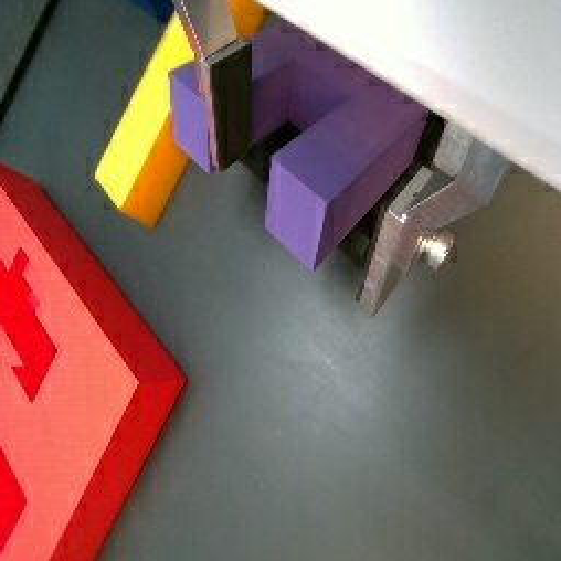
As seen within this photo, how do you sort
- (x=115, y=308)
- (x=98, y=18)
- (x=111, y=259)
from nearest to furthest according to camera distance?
(x=115, y=308) < (x=111, y=259) < (x=98, y=18)

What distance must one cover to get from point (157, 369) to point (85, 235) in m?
0.140

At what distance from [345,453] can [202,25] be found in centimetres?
18.7

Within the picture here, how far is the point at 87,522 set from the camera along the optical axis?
8.78 inches

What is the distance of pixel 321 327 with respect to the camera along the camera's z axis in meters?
0.225

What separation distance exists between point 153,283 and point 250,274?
0.274 ft

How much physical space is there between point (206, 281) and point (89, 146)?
16.5 centimetres

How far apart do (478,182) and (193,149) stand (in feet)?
0.449

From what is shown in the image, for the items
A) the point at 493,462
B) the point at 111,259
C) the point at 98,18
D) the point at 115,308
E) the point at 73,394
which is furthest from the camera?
the point at 98,18

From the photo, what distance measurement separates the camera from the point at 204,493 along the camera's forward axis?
0.773ft

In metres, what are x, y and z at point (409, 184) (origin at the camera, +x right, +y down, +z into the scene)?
(0.042, -0.023, 0.113)

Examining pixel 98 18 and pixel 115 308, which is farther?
pixel 98 18

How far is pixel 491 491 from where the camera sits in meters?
0.184

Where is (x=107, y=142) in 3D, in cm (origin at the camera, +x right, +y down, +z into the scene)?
(-15.7, -9.4, 30.9)

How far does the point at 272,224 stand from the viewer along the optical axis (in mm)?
163

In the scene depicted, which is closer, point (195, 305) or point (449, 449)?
point (449, 449)

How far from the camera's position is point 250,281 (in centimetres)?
24.5

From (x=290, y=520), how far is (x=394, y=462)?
70mm

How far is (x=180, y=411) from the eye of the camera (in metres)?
0.250

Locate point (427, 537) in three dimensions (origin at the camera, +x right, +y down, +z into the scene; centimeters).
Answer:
(8.1, 10.7, 19.0)

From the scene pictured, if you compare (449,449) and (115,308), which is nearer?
(449,449)

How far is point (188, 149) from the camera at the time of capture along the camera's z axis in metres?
0.185

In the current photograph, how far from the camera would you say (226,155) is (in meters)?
0.178
